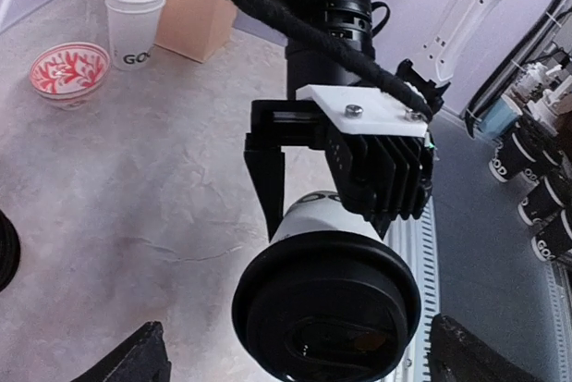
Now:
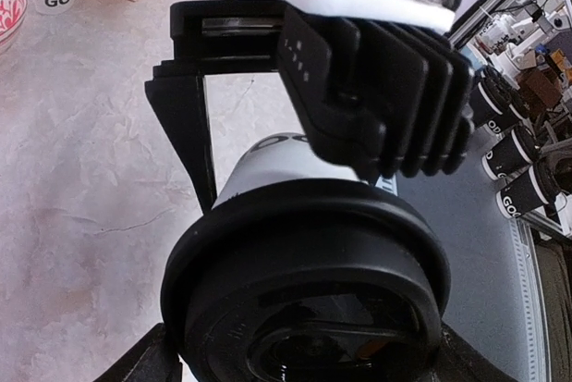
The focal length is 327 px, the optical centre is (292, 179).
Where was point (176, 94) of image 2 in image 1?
[268, 155]
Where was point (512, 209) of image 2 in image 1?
[546, 252]
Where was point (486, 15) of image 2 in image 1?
[517, 67]
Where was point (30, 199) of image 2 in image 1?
[116, 228]
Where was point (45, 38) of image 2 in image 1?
[125, 91]
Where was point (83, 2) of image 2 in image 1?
[157, 61]
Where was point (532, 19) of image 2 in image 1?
[561, 66]
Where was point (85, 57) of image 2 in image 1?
[162, 112]
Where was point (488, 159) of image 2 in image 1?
[523, 206]
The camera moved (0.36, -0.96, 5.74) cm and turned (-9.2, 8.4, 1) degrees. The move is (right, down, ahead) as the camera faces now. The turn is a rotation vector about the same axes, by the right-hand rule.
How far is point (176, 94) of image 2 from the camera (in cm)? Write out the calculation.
Match in image 1: (268, 155)
Lens distortion: too large to triangulate
Estimated depth ≈ 11.6 cm
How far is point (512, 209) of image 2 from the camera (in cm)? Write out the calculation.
Match in image 1: (546, 252)
Lens distortion: too large to triangulate
Estimated depth ≈ 55.2 cm
